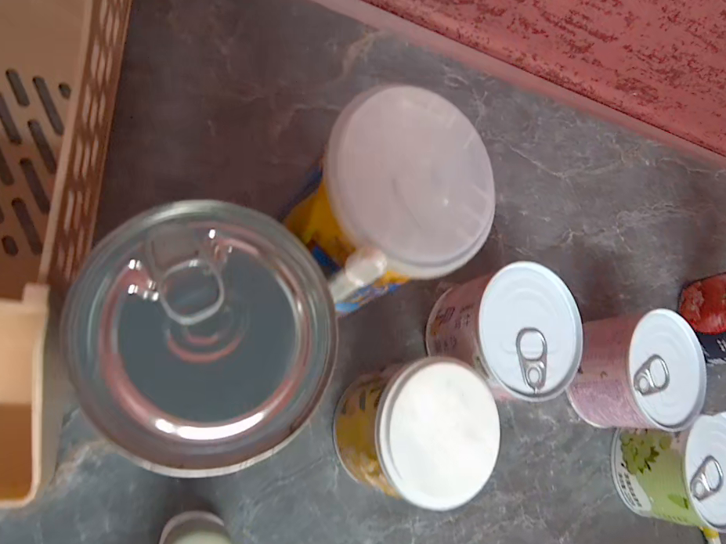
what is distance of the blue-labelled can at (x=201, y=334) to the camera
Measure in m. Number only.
0.178
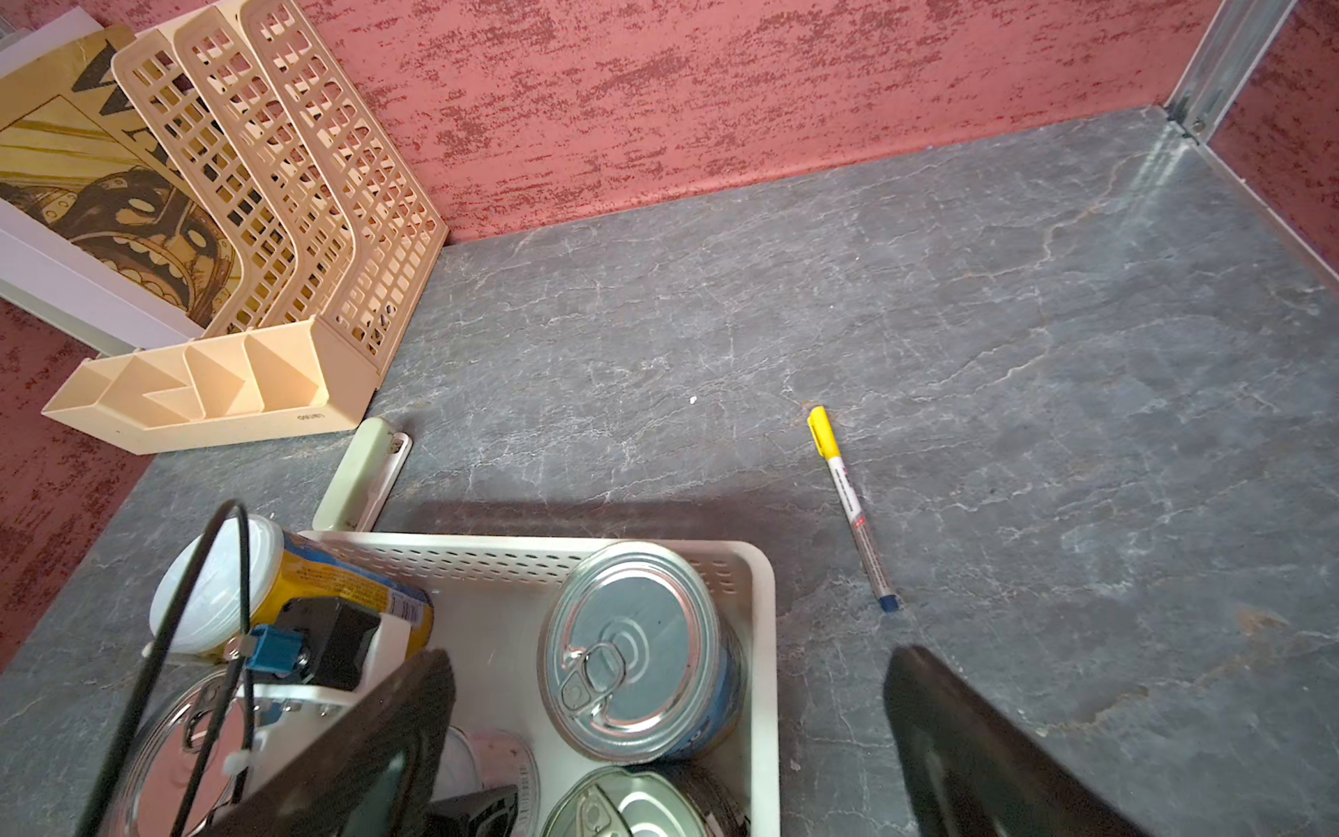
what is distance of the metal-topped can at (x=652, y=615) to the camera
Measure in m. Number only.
0.217
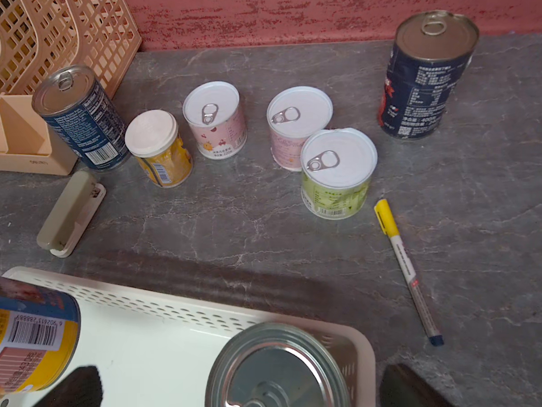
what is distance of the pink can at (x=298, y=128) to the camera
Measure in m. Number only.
0.346
